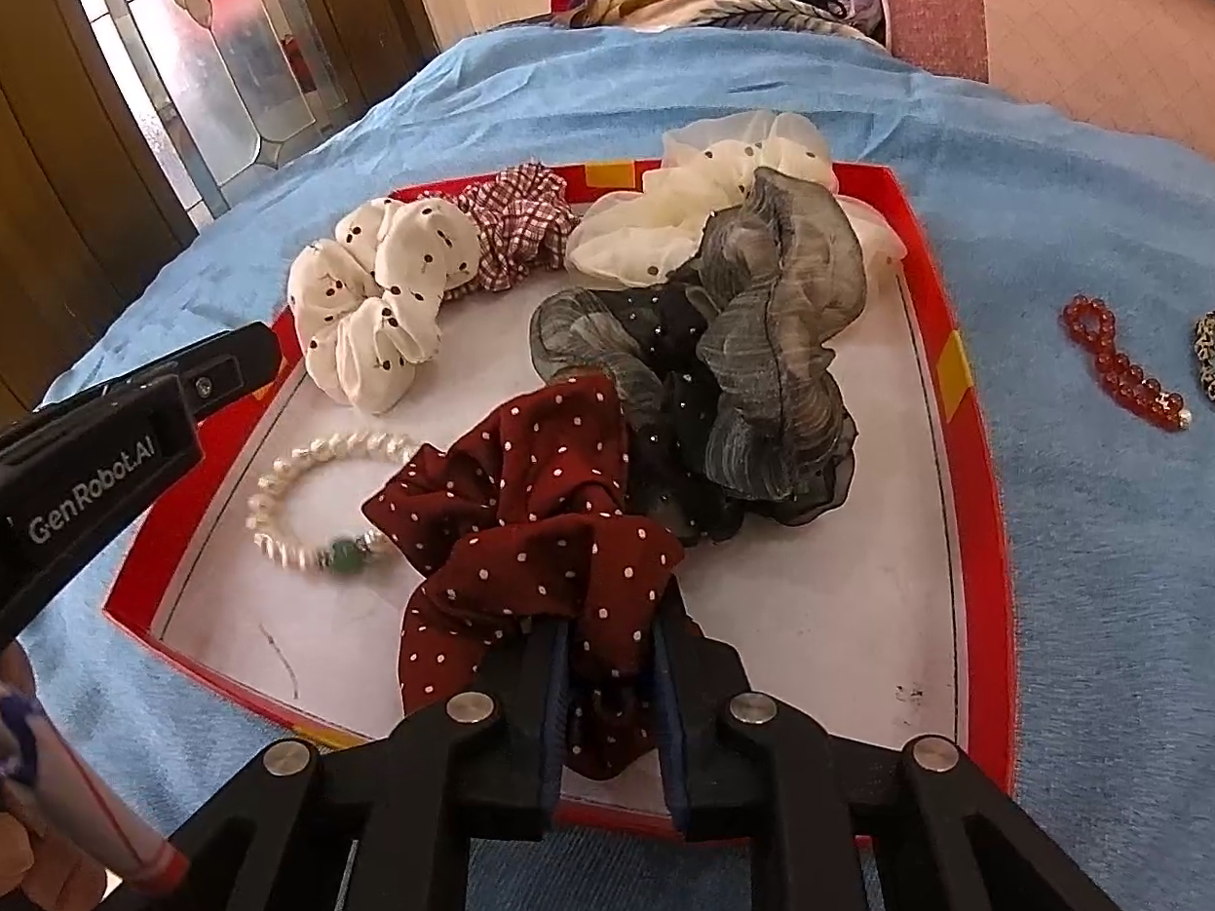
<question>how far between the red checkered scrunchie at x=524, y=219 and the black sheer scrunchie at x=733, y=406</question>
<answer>It comes to 6.0 inches.</answer>
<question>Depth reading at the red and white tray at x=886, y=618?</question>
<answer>Depth: 5.2 inches.</answer>
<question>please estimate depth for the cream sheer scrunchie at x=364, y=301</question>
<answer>It's 8.9 inches away.</answer>
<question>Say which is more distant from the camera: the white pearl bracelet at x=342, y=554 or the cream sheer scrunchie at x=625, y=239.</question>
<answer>The farther one is the cream sheer scrunchie.</answer>
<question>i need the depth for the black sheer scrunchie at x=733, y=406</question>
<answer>Estimated at 4.9 inches.</answer>
